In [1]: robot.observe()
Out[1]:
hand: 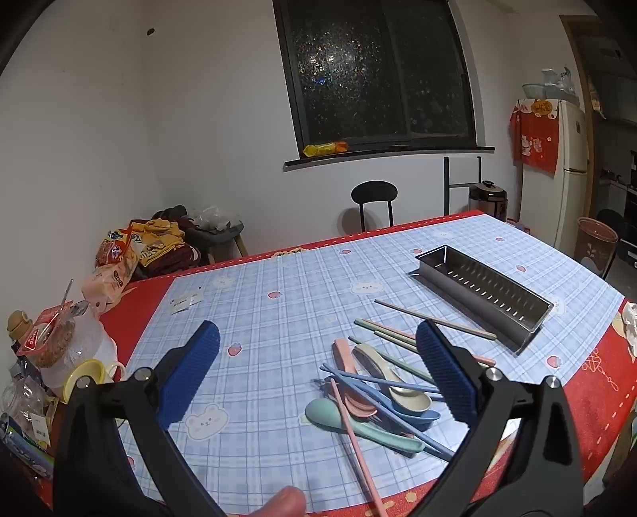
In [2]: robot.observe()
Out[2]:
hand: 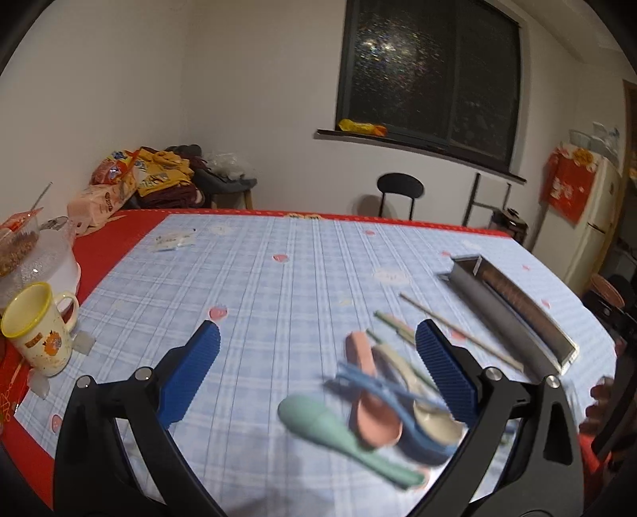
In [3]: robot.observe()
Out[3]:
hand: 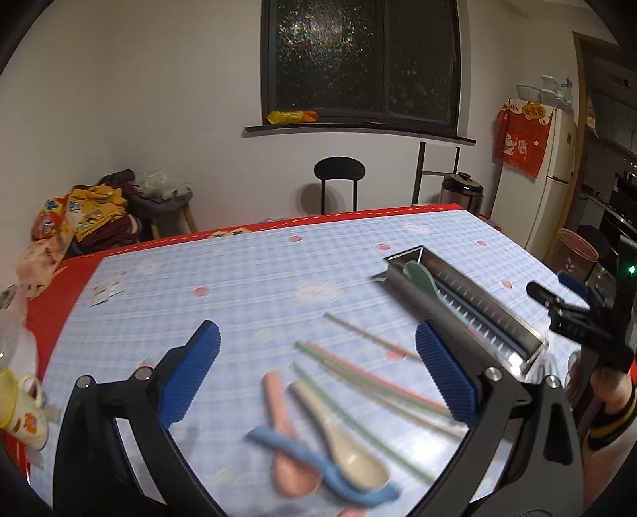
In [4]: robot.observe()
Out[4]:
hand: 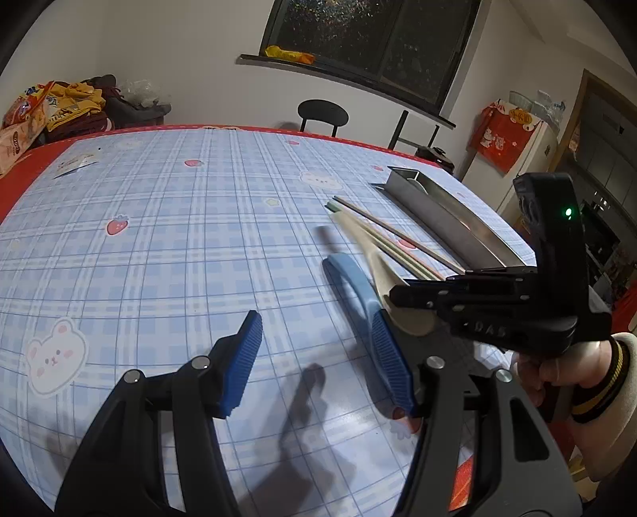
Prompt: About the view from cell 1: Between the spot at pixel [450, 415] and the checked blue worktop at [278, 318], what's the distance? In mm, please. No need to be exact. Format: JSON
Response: {"result_mm": 324}

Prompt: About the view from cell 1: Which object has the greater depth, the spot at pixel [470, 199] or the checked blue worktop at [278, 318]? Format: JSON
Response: {"result": "spot at pixel [470, 199]"}

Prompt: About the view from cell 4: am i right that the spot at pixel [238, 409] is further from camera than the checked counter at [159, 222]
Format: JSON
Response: {"result": false}

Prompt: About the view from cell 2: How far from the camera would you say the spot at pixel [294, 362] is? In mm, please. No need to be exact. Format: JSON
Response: {"result_mm": 242}

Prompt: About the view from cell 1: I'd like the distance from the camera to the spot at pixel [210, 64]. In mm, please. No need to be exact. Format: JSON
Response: {"result_mm": 953}

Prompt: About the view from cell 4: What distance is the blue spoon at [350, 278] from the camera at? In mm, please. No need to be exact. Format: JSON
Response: {"result_mm": 201}

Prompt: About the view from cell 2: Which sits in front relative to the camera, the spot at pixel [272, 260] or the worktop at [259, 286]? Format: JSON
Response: {"result": "worktop at [259, 286]"}

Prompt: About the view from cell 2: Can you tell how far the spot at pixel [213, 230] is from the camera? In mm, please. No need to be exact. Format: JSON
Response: {"result_mm": 489}

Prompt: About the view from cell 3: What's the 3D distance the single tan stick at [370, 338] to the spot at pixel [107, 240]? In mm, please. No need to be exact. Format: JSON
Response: {"result_mm": 797}

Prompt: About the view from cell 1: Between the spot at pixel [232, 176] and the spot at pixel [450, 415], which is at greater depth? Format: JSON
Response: {"result": "spot at pixel [232, 176]"}

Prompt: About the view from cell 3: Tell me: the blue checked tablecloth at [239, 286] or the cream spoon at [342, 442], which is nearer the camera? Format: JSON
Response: {"result": "cream spoon"}

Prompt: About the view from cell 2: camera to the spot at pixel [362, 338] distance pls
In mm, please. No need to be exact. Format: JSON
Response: {"result_mm": 259}

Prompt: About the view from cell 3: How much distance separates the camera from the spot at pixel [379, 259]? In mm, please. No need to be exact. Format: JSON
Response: {"result_mm": 451}

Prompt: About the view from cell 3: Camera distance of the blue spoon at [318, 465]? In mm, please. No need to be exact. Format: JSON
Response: {"result_mm": 151}

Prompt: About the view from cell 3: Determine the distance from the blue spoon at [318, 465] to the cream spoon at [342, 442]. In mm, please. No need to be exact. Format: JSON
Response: {"result_mm": 34}

